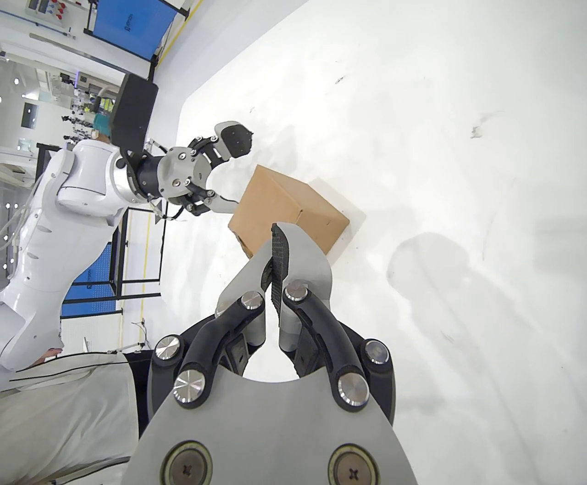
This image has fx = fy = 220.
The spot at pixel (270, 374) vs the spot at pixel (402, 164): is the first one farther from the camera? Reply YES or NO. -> YES.
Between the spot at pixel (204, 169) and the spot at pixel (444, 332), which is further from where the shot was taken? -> The spot at pixel (204, 169).
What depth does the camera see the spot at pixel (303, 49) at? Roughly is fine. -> Approximately 0.29 m.
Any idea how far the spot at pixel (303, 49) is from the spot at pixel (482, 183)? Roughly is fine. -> Approximately 0.29 m.
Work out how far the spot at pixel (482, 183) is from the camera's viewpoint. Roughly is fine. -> Approximately 0.15 m.
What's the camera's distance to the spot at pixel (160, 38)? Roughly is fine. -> Approximately 2.91 m.
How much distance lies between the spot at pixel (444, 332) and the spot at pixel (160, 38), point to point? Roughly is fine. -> Approximately 4.33 m.
